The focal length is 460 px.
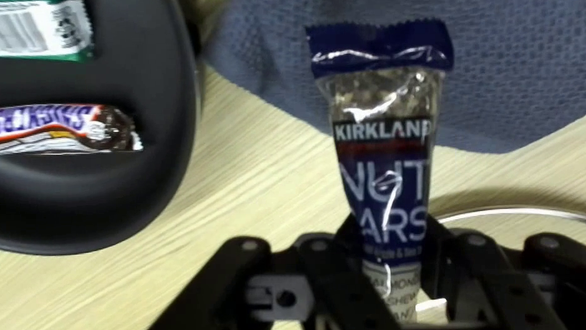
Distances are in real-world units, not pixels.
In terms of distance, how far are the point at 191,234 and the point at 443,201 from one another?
0.20 meters

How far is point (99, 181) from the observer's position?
35.1cm

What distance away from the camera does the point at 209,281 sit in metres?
0.11

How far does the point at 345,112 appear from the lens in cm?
12.3

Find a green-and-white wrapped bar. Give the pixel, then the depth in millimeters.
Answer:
(2, 24), 268 millimeters

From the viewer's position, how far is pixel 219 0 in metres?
0.28

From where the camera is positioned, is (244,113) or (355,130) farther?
(244,113)

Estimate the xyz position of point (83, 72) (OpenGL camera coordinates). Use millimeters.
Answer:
(-142, 62, -314)

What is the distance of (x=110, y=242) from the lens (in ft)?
1.04

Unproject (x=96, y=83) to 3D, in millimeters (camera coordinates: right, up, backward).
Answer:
(-135, 55, -317)

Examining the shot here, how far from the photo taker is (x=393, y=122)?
4.78 inches

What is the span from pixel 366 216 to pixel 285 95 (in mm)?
151

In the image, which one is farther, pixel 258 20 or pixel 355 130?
pixel 258 20

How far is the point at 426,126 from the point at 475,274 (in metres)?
0.04

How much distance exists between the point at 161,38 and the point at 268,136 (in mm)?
94

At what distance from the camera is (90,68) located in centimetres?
31.2

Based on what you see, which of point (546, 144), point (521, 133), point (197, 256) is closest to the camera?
point (521, 133)

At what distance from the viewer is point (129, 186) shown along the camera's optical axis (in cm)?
33.9

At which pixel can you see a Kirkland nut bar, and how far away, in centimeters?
[382, 172], 12.6 centimeters
